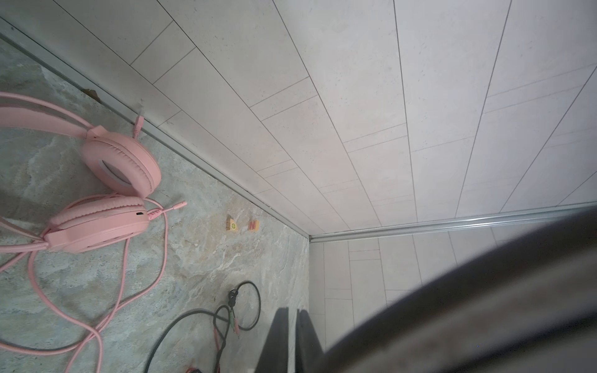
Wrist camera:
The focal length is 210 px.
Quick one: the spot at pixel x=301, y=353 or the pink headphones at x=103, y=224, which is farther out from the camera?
the pink headphones at x=103, y=224
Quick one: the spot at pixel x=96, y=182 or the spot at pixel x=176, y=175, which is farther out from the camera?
the spot at pixel x=176, y=175
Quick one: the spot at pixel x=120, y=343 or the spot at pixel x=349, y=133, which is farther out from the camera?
the spot at pixel x=349, y=133
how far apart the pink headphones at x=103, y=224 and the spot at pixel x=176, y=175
21.8 cm
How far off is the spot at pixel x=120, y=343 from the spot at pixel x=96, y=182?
24.2 cm
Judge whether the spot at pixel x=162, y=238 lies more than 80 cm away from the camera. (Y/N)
N
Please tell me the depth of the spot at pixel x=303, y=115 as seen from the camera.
41.9 cm
